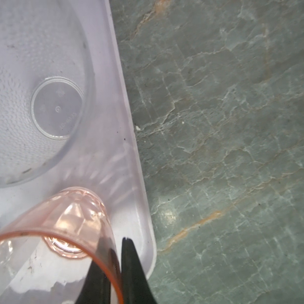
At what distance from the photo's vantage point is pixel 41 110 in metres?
0.121

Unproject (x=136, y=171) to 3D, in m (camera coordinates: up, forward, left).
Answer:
(-0.015, 0.139, 0.014)

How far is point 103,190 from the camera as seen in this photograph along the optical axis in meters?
0.137

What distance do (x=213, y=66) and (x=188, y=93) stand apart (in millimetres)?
28

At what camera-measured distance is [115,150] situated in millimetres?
136

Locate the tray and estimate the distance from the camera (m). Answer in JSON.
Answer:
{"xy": [129, 168], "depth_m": 0.139}

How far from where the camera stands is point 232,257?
0.171 meters

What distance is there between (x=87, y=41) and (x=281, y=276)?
251mm

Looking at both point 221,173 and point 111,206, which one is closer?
point 111,206

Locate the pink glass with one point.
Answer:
[61,223]

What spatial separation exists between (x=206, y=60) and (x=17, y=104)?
0.157m

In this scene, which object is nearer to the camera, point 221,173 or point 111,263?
point 111,263

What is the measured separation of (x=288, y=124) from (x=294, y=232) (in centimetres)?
8.9

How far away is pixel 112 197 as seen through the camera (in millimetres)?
139

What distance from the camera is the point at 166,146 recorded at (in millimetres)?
149

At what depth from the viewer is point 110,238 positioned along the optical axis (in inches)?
4.70

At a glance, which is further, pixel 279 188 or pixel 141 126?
pixel 279 188

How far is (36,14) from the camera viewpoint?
0.374ft

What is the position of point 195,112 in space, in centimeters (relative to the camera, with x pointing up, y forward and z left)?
(3.0, 15.2, -3.4)
